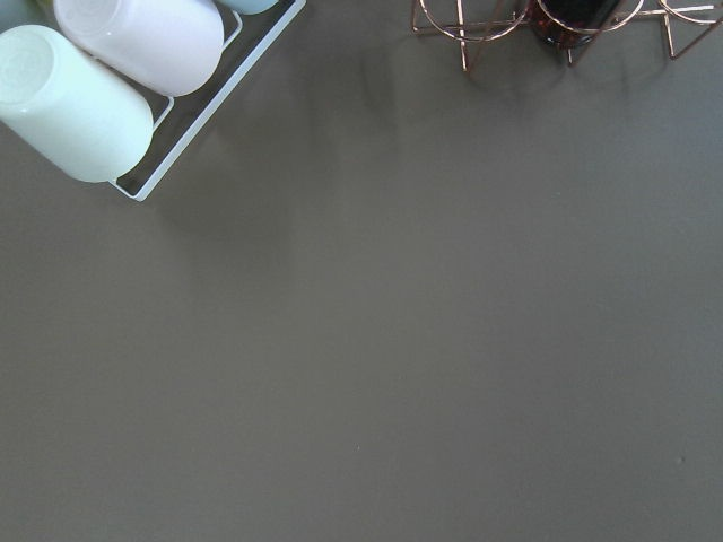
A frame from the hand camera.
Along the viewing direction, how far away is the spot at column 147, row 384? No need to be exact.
434 mm
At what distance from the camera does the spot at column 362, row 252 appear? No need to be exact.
439 mm
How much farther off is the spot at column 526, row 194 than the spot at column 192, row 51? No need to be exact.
94 mm
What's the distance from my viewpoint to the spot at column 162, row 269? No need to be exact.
441 mm
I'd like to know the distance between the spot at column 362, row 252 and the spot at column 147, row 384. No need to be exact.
208 mm
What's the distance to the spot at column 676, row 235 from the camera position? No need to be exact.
435 mm
